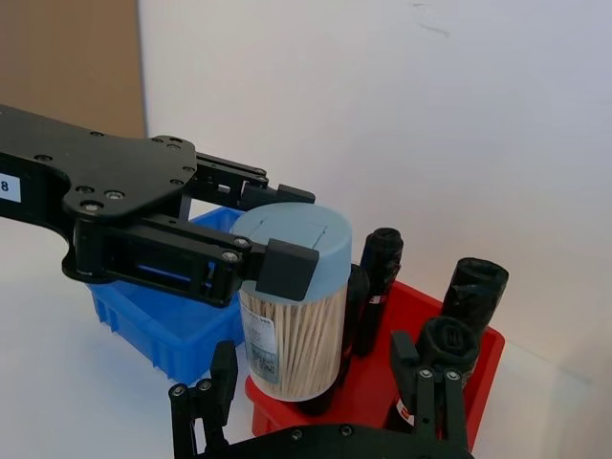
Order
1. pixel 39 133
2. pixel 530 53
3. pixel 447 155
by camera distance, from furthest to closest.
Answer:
pixel 447 155
pixel 530 53
pixel 39 133

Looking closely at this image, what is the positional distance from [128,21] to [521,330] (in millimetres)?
847

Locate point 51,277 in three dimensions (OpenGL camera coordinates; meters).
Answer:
(-0.331, -0.062, -0.487)

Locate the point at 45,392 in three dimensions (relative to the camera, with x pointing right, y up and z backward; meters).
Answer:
(-0.251, -0.157, -0.361)

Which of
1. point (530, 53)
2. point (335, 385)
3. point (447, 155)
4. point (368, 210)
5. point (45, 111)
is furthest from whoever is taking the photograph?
point (45, 111)

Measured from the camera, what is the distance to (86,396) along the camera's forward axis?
0.362 m

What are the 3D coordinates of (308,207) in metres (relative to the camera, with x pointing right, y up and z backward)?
(0.002, 0.010, -0.175)

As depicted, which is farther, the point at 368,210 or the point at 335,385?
the point at 368,210

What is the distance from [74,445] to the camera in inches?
12.82

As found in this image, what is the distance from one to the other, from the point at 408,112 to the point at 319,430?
0.461m

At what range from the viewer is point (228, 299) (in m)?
0.138

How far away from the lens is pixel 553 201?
1.396 feet

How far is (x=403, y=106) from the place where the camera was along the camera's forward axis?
491 mm

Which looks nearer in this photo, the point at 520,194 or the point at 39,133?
the point at 39,133

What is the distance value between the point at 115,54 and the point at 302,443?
2.683ft

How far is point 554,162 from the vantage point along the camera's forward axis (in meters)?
0.413

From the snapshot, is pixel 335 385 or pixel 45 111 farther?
pixel 45 111

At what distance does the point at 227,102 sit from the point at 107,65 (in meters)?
0.256

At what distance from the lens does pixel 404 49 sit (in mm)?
466

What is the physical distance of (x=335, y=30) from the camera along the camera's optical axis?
0.511 meters

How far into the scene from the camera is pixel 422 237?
0.537 meters

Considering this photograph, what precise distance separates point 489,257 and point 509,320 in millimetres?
93

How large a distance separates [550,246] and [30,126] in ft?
1.643
